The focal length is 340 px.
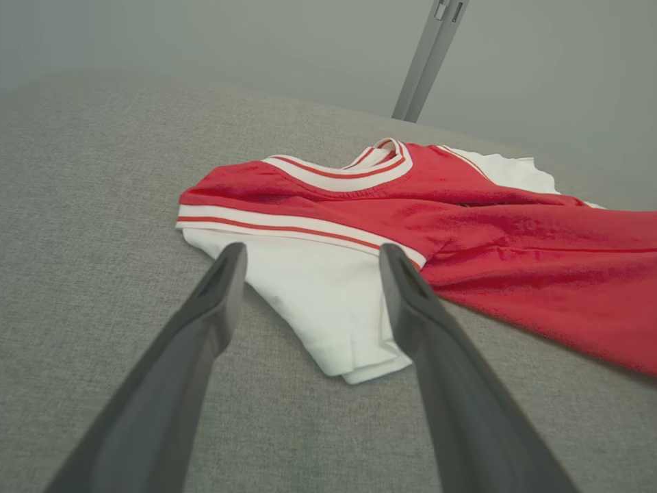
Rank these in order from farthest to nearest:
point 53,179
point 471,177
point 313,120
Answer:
point 313,120, point 471,177, point 53,179

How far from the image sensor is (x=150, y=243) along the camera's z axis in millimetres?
199

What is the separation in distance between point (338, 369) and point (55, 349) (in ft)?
0.451

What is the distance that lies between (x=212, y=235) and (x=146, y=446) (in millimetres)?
160

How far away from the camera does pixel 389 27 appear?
0.650 metres

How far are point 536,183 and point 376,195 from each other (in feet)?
0.733

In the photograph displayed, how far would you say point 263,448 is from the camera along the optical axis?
0.151 metres

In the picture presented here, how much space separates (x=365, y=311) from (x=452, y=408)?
120mm

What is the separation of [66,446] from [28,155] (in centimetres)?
22.0

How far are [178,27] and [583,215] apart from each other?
731 mm

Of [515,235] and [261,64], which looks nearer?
[515,235]

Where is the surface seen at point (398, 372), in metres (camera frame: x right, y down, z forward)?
(0.038, 0.069, 0.188)

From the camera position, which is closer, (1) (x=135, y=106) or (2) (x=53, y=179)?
(2) (x=53, y=179)

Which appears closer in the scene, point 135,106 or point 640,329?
point 640,329

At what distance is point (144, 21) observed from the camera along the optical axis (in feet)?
1.987

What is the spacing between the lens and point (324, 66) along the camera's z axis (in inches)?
27.17

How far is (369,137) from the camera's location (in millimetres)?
372

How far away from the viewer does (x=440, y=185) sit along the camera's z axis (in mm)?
268

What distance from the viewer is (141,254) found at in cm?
19.2

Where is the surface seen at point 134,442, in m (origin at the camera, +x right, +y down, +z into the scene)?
(-0.032, 0.033, 0.053)

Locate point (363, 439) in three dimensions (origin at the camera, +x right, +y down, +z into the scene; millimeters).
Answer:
(17, 93, 164)

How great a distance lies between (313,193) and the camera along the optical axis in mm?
237

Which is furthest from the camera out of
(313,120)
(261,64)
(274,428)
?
(261,64)
